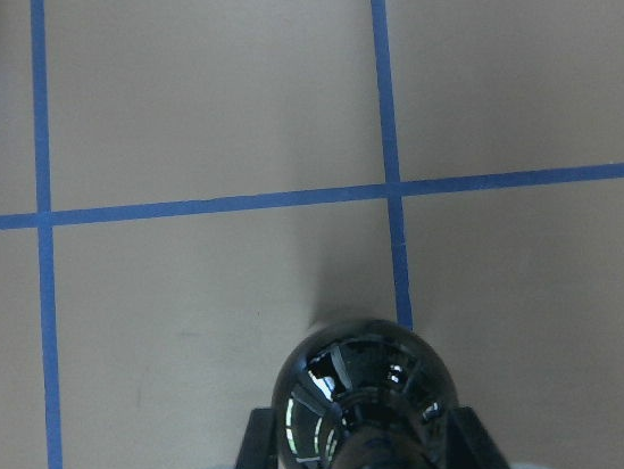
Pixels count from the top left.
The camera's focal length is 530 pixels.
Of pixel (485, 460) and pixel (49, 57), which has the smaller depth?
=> Pixel (485, 460)
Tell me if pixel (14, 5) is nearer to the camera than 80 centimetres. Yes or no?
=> Yes
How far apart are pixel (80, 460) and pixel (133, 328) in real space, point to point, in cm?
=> ~9.4 centimetres
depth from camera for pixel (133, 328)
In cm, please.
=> ~35.7 centimetres
